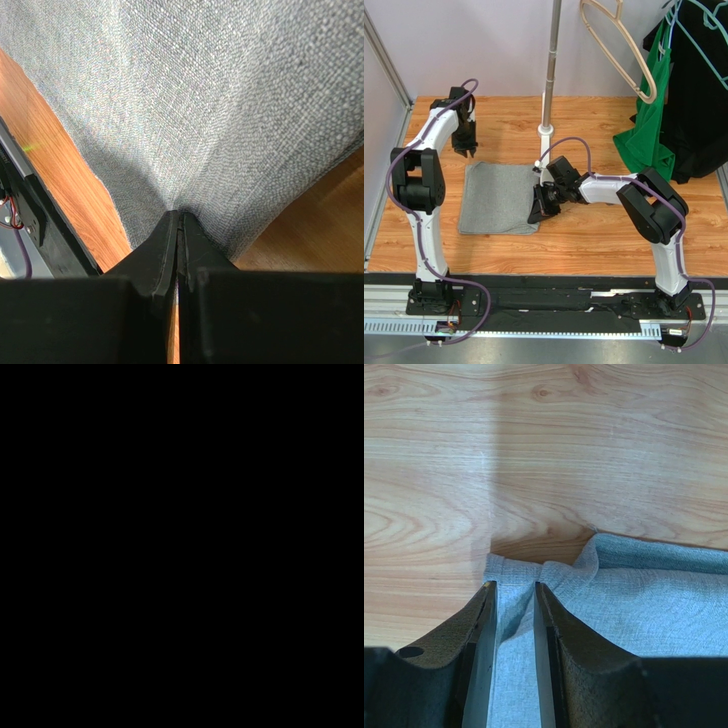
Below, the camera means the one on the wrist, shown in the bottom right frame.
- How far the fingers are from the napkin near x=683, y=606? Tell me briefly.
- Close to 0.113 m.
